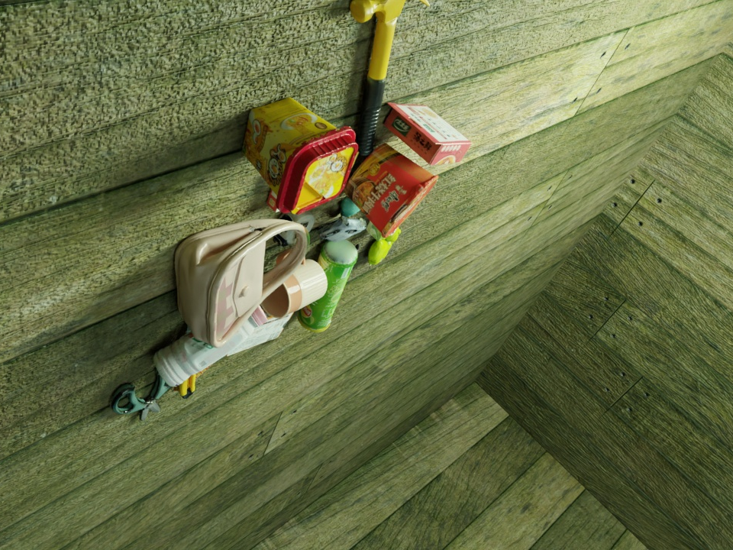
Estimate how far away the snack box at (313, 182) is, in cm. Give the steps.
Endpoints: (272, 205), (350, 166)
Real size ≈ 13.7 cm
Size in the image = √((350 − 272)² + (205 − 166)²) = 87 px
Focal length ≈ 700 px
Depth = focal length × real size / size in the image = 700 × 13.7 / 87 = 110.2 cm
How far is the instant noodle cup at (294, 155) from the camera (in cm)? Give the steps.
Endpoints: (291, 98), (291, 213)
Real size ≈ 15.2 cm
Size in the image = 213 − 98 = 115 px
Depth = focal length × real size / size in the image = 700 × 15.2 / 115 = 92.5 cm
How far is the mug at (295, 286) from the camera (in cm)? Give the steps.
Endpoints: (320, 265), (270, 317)
Real size ≈ 13.0 cm
Size in the image = √((320 − 270)² + (317 − 265)²) = 72 px
Depth = focal length × real size / size in the image = 700 × 13.0 / 72 = 126.4 cm
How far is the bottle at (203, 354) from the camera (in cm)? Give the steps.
Endpoints: (159, 375), (263, 311)
Real size ≈ 20.5 cm
Size in the image = √((263 − 159)² + (375 − 311)²) = 122 px
Depth = focal length × real size / size in the image = 700 × 20.5 / 122 = 117.6 cm
